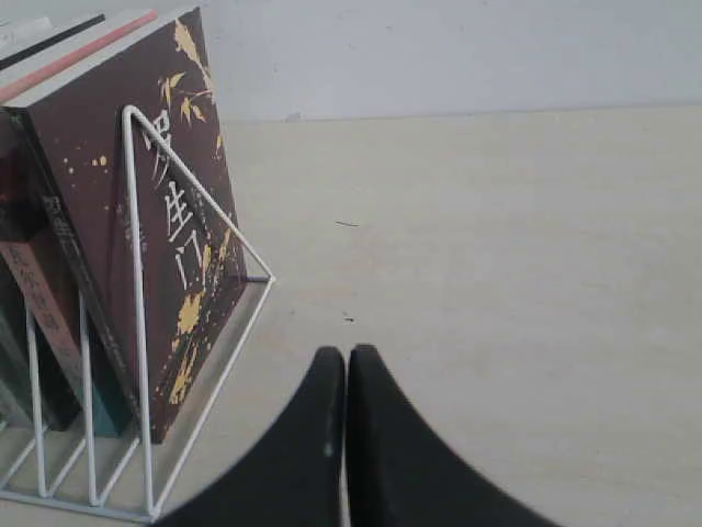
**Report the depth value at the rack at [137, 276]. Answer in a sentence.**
The camera is separated from the rack at [137, 276] by 0.260m.

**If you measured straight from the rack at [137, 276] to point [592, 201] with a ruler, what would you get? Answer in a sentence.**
As the crow flies, the rack at [137, 276] to point [592, 201] is 0.382m.

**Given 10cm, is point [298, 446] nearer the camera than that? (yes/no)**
Yes

